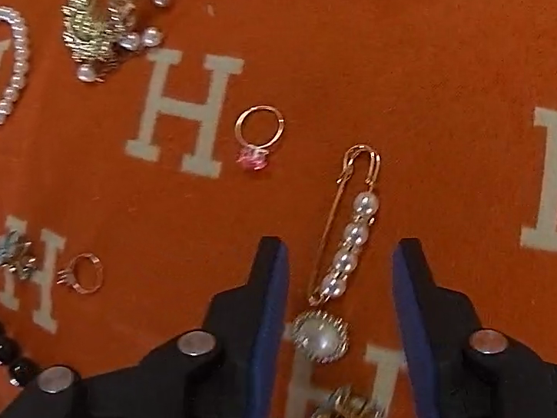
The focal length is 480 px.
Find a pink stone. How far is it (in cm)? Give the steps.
Location: (260, 134)
Opposite edges: (260, 105), (260, 170)
Size in pixels = 170 - 105 = 65 px
Physical size ~ 2.7 cm
Distance = focal length * physical size / size in pixels = 480 * 2.7 / 65 = 19.9 cm
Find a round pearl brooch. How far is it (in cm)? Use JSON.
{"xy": [319, 335], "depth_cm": 16.6}
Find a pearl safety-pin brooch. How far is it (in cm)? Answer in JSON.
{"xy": [351, 225], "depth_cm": 17.3}
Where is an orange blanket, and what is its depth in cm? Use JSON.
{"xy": [469, 72], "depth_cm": 17.5}
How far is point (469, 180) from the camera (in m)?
0.167
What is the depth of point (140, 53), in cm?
21.1
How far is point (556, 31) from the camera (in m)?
0.170
